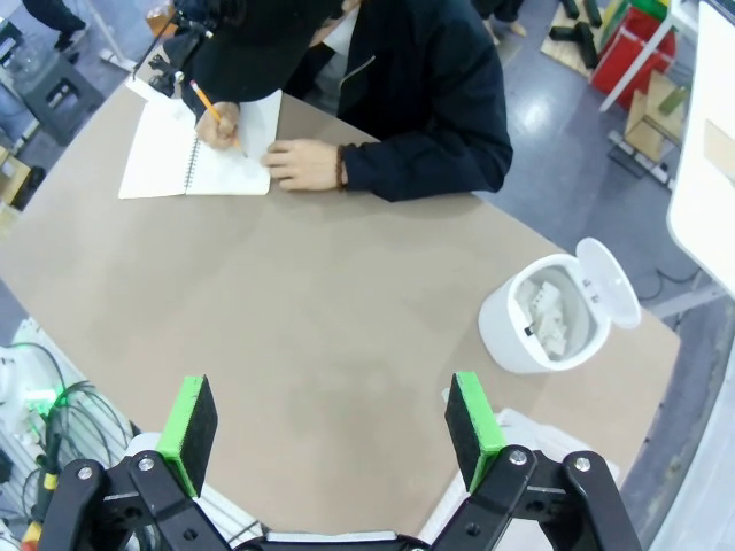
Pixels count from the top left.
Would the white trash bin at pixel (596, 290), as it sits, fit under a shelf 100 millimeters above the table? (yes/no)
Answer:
No
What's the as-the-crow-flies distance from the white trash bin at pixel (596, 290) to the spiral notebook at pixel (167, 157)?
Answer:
702 millimeters
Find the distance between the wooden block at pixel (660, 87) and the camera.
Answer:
1394 millimeters
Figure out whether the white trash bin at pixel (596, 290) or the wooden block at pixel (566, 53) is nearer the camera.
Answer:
The white trash bin
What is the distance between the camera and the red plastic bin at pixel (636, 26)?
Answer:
1508 millimeters
